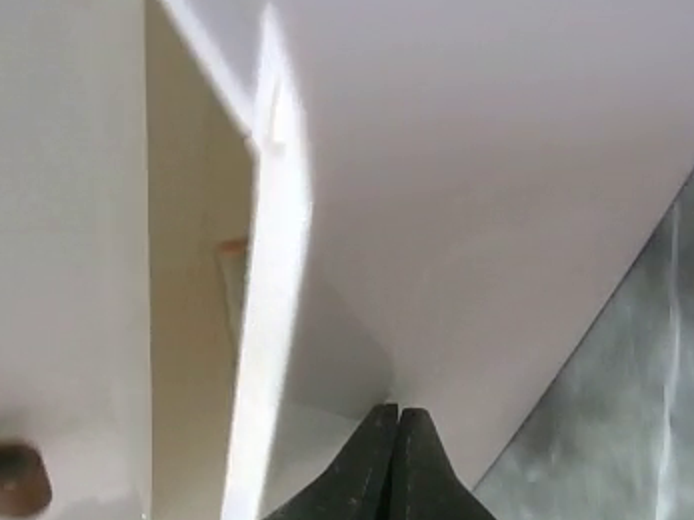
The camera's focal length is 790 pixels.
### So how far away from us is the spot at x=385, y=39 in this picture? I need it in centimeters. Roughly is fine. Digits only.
10

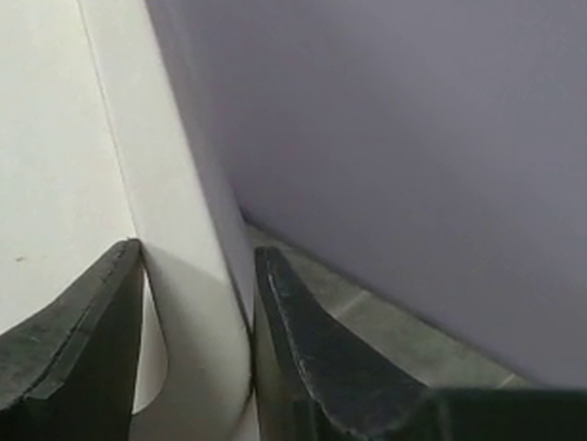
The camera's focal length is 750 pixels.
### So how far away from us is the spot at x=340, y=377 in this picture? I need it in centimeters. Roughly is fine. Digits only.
8

